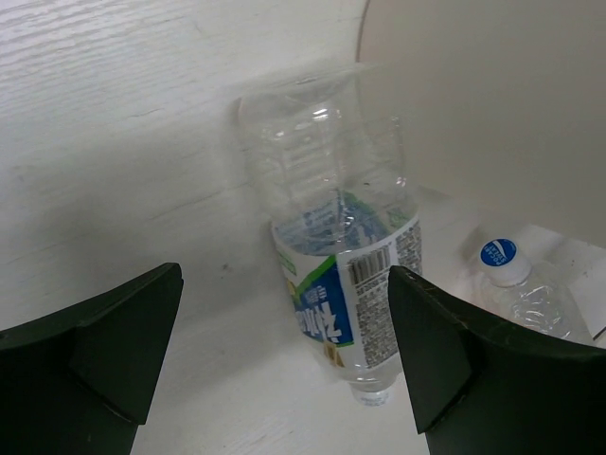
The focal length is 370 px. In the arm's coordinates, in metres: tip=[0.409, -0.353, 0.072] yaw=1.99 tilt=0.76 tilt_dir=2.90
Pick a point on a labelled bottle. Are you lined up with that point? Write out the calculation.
Labelled bottle: pixel (327, 166)
Going straight down, the gripper lands at: (231, 234)
Error right in the picture: about 0.059 m
Error up in the picture: about 0.031 m
Picture right, in the arm's axes = (cos(yaw), sin(yaw)) = (cos(1.99), sin(1.99)) = (-0.407, 0.913)
Picture up, in the arm's axes = (-sin(yaw), cos(yaw)) = (-0.913, -0.407)
Move = error right * picture right + error up * picture up = 0.059 * (-0.407, 0.913) + 0.031 * (-0.913, -0.407) = (-0.052, 0.041) m
Goal = tip + move = (0.409, -0.353) + (-0.052, 0.041) = (0.357, -0.312) m
Distance to move = sqrt((-0.052)^2 + 0.041^2) = 0.066 m
Lined up (within 0.02 m)? 0.066 >= 0.02, so no
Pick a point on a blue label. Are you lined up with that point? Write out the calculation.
Blue label: pixel (497, 253)
Going straight down, the gripper lands at: (231, 234)
Error right in the picture: about 0.189 m
Error up in the picture: about -0.037 m
Picture right, in the arm's axes = (cos(yaw), sin(yaw)) = (cos(1.99), sin(1.99)) = (-0.407, 0.913)
Picture up, in the arm's axes = (-sin(yaw), cos(yaw)) = (-0.913, -0.407)
Move = error right * picture right + error up * picture up = 0.189 * (-0.407, 0.913) + (-0.037) * (-0.913, -0.407) = (-0.043, 0.188) m
Goal = tip + move = (0.409, -0.353) + (-0.043, 0.188) = (0.366, -0.165) m
Distance to move = sqrt((-0.043)^2 + 0.188^2) = 0.193 m
Lined up (within 0.02 m)? 0.193 >= 0.02, so no
